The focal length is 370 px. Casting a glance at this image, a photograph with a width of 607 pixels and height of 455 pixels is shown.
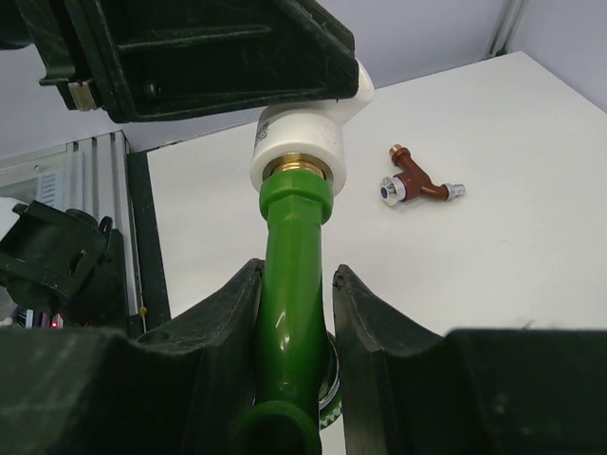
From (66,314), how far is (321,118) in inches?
14.54

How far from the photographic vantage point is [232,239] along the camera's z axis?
47.6 cm

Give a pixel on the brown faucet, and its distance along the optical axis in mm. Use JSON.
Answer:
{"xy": [417, 185], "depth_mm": 474}

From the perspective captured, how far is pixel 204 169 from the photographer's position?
55.2 cm

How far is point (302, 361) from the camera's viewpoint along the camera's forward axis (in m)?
0.10

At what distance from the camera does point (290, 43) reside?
122mm

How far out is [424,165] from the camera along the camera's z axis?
530mm

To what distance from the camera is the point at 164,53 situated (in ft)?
0.40

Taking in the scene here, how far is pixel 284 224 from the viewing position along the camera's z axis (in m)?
0.13

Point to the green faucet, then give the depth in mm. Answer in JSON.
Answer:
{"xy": [294, 275], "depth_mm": 116}

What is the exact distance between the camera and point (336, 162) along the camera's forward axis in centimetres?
13.9

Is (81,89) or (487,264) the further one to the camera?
(487,264)

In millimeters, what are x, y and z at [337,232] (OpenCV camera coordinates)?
(41, 7, 471)

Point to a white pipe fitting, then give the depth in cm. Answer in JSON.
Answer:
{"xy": [299, 142], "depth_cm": 13.4}

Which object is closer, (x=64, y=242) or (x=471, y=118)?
(x=64, y=242)

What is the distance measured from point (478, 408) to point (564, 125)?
67.6 cm

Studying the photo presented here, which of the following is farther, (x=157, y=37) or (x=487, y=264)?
(x=487, y=264)

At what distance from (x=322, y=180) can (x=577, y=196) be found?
1.619 feet

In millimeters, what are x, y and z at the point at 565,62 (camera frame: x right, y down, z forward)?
(437, -277, 616)

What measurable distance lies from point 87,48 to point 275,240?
0.267 ft
